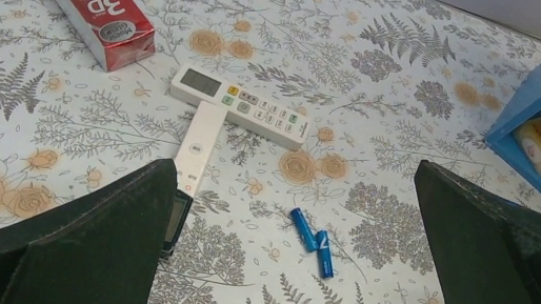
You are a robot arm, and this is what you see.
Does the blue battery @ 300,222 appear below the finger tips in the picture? Yes.
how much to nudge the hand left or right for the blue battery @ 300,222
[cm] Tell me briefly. My estimate is 0.1 centimeters right.
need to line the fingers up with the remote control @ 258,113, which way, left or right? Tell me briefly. Left for the remote control @ 258,113.
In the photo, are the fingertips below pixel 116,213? No.
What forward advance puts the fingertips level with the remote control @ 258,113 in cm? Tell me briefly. 19.7 centimeters more.
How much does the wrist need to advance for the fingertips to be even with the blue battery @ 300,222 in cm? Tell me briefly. 9.5 centimeters more.
